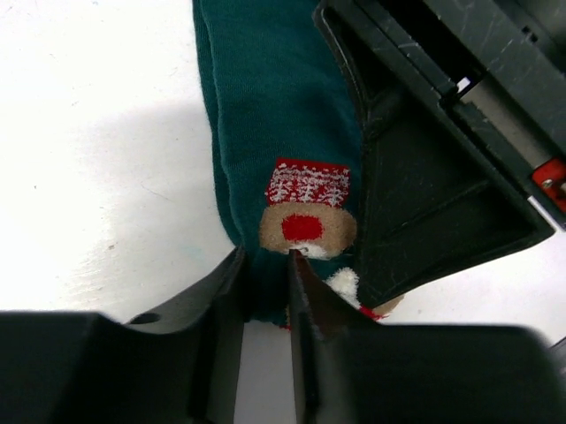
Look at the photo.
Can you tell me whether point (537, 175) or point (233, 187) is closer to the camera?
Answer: Point (537, 175)
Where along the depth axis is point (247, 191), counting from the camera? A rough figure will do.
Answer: ~6 inches
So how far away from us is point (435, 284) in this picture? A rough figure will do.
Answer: ~8 inches
